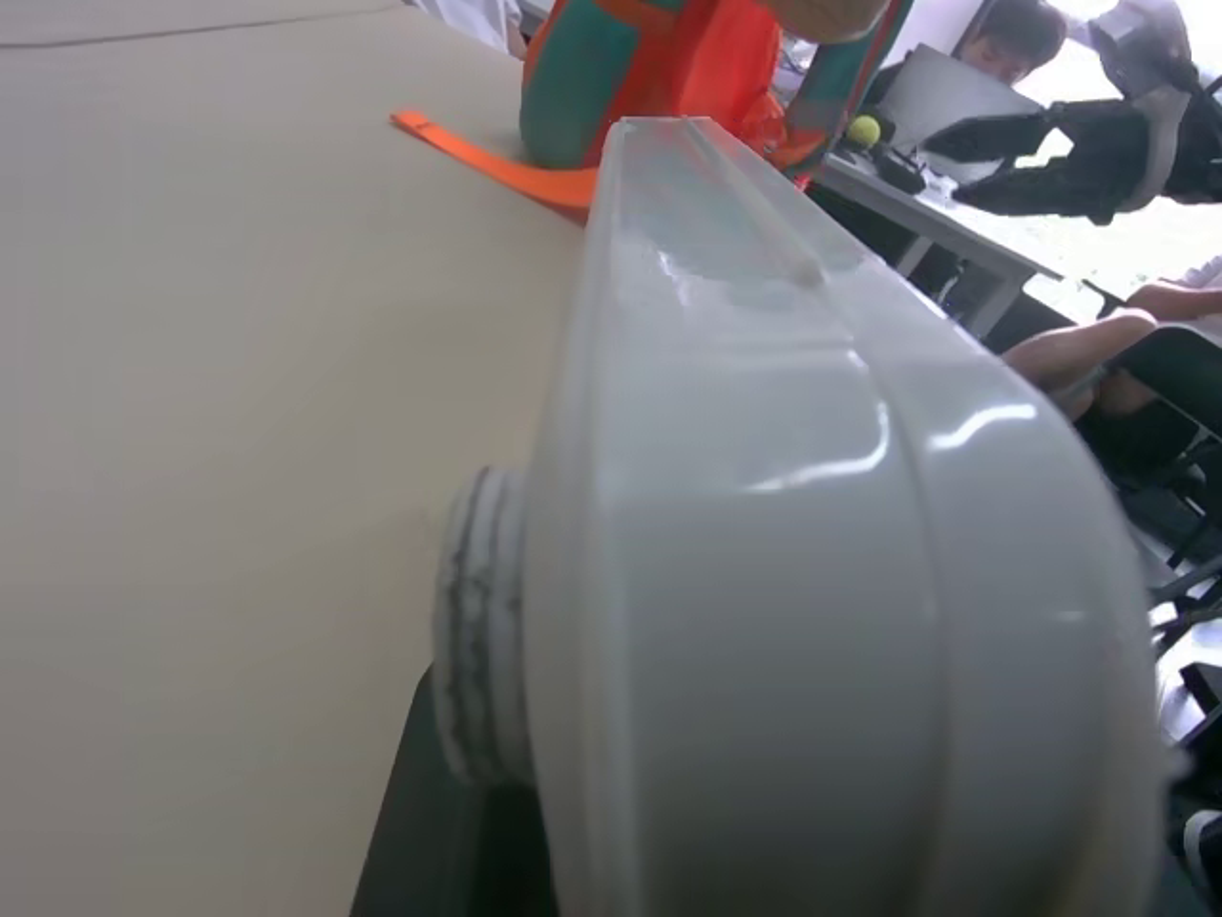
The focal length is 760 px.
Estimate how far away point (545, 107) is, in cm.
41.9
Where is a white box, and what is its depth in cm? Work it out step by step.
Position in the image: (802, 575)
Opposite edges: (526, 517), (1123, 517)
Size in the image = 1123 - 526 = 597 px
Real size ≈ 4.4 cm
Distance = focal length · real size / size in the image = 760 · 4.4 / 597 = 5.6 cm
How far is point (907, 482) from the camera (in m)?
0.055
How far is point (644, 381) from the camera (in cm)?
6.3
